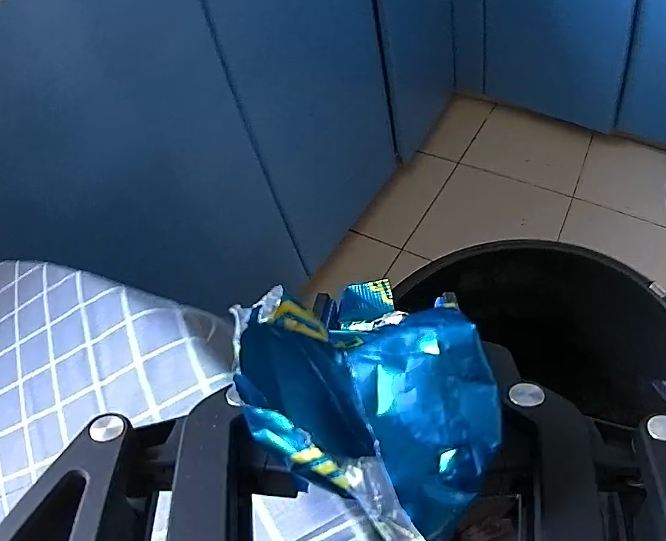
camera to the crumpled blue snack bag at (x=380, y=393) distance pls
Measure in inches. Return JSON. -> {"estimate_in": 3}
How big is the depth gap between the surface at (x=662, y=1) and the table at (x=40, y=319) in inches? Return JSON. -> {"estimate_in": 17}
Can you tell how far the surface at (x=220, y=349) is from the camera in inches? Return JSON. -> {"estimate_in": 8}
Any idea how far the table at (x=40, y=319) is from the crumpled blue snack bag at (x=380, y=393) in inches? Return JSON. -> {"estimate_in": 9}
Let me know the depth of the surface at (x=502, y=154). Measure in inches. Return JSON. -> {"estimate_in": 42}
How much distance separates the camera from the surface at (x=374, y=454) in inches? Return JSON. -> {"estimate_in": 3}
